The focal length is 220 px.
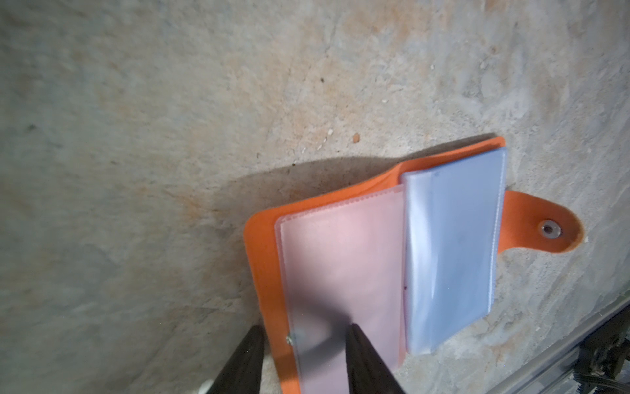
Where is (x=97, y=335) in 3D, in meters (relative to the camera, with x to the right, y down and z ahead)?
(-0.075, 0.044, 0.068)

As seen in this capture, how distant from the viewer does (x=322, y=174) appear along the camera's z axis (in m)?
0.092

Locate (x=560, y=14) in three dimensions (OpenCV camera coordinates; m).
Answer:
(0.131, -0.091, 0.132)

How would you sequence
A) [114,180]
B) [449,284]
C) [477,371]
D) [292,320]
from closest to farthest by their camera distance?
[114,180]
[292,320]
[449,284]
[477,371]

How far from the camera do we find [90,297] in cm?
6.6

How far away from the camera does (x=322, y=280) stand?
0.088 m

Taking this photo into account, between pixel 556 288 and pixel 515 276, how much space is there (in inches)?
2.84

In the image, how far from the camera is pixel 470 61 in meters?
0.113

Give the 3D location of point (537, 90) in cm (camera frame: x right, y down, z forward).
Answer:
(12.8, -5.7, 13.7)

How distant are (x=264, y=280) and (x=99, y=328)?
0.186 feet

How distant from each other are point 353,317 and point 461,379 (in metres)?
0.145

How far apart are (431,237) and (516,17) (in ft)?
0.360

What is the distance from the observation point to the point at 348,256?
3.61 inches

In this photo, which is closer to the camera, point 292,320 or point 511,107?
point 292,320

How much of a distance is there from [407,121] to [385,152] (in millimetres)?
17

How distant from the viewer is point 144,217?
0.227ft

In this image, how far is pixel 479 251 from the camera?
12.9cm

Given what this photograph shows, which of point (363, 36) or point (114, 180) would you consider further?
point (363, 36)

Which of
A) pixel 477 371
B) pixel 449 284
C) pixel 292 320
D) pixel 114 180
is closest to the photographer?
pixel 114 180

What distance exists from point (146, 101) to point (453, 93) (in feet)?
0.418

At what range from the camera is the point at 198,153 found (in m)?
0.073

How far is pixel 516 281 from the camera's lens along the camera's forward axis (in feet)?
0.564

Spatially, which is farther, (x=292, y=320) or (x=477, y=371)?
(x=477, y=371)
